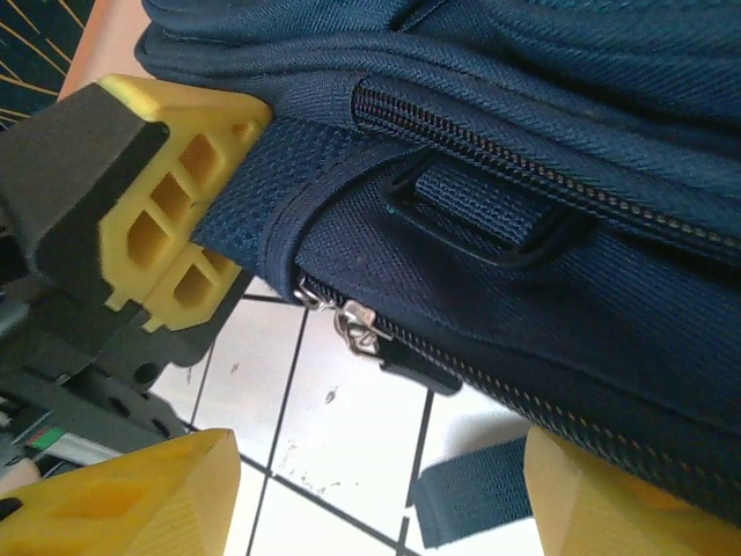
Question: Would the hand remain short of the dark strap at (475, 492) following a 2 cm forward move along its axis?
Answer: Yes.

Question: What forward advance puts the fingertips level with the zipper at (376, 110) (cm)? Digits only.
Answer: 3.5

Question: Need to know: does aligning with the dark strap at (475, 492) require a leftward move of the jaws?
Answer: No.

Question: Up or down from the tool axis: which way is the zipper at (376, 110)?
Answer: up

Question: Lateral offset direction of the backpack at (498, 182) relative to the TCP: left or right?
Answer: right

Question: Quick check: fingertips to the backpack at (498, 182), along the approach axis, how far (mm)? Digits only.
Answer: 17

